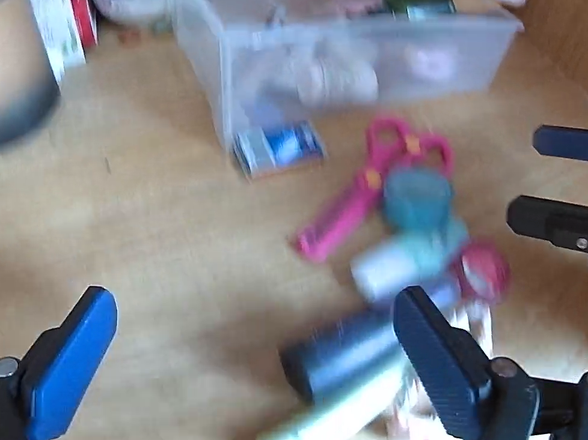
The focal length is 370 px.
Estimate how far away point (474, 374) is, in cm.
6.3
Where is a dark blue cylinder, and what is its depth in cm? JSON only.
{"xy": [339, 360], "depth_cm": 12.4}
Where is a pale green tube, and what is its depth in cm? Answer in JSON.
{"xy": [315, 432], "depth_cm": 11.2}
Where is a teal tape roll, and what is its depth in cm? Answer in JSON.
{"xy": [418, 198], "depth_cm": 17.3}
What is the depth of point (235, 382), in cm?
14.0
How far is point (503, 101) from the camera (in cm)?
27.3
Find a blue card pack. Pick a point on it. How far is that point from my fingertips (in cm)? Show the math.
Where the fingertips would meet: at (254, 286), depth ≈ 13.1 cm
Blue card pack: at (279, 150), depth ≈ 21.4 cm
Ahead = object depth - fingertip depth = 21.4 - 13.1 = 8.3 cm
Right of the fingertips ≈ 1.4 cm
Down from the fingertips ≈ -5.8 cm
Straight-line distance = √(ahead² + right² + down²) = √(8.3² + 1.4² + (-5.8)²) = 10.2 cm
